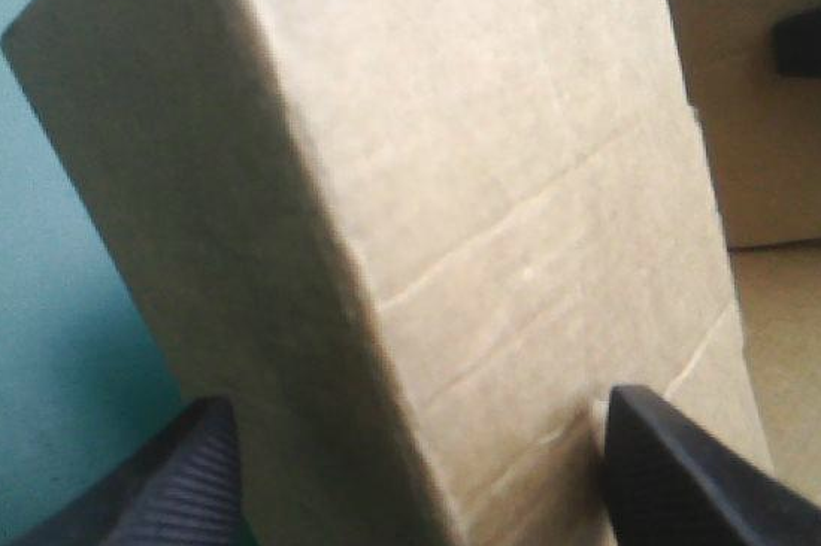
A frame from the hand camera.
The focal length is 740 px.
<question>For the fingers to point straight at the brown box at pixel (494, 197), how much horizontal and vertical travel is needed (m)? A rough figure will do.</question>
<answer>right: 0.01 and up: 0.04</answer>
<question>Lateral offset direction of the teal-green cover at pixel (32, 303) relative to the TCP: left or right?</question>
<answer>left</answer>
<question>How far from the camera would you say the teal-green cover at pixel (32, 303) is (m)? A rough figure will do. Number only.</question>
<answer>0.30</answer>
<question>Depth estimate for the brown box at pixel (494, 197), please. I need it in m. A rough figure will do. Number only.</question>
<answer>0.11</answer>
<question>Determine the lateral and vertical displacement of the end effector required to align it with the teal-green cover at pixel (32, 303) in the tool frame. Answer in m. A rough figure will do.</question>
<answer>left: 0.15 and down: 0.06</answer>
